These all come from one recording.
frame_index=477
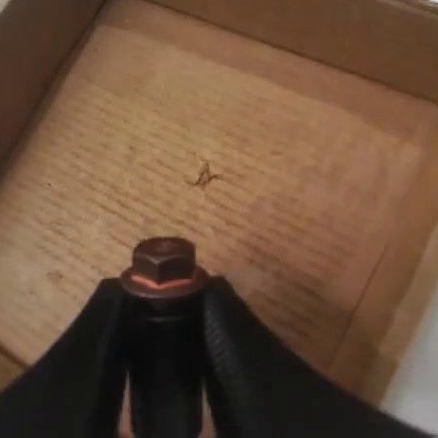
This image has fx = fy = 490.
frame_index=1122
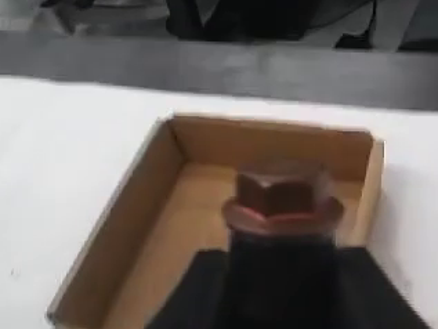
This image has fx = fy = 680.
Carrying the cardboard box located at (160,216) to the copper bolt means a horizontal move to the right in the frame.
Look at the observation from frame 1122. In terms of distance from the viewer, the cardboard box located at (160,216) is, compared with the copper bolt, farther.
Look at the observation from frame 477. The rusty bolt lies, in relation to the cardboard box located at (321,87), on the left side of it in the image.
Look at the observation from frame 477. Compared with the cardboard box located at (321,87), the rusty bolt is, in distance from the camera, closer.
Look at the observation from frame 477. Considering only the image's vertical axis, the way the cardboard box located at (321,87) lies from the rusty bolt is up.
